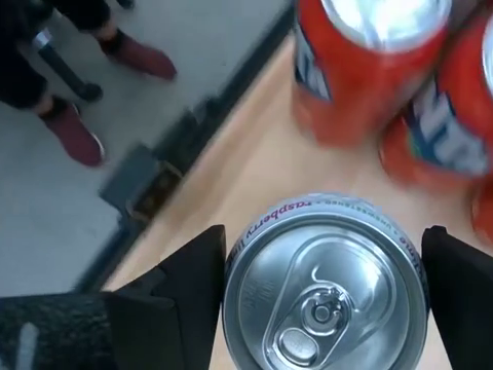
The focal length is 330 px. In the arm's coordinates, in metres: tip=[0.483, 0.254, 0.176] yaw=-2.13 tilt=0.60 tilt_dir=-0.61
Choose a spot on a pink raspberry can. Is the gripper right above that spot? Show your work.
Pink raspberry can: pixel (321, 298)
Spot straight below the gripper: (328, 242)
Offset right in the picture ≈ -0.004 m
Offset up in the picture ≈ -0.017 m
Picture right, in the arm's axes = (cos(yaw), sin(yaw)) = (cos(-2.13), sin(-2.13)) = (-0.531, -0.848)
Picture up, in the arm's axes = (-sin(yaw), cos(yaw)) = (0.848, -0.531)
Move = offset right × picture right + offset up × picture up = -0.004 × (-0.531, -0.848) + (-0.017) × (0.848, -0.531) = (-0.012, 0.012) m
Goal = tip + move = (0.483, 0.254) + (-0.012, 0.012) = (0.471, 0.266) m
Length of the move = √((-0.012)² + 0.012²) = 0.017 m
Lined up (within 0.02 m)? 0.017 < 0.02, so yes
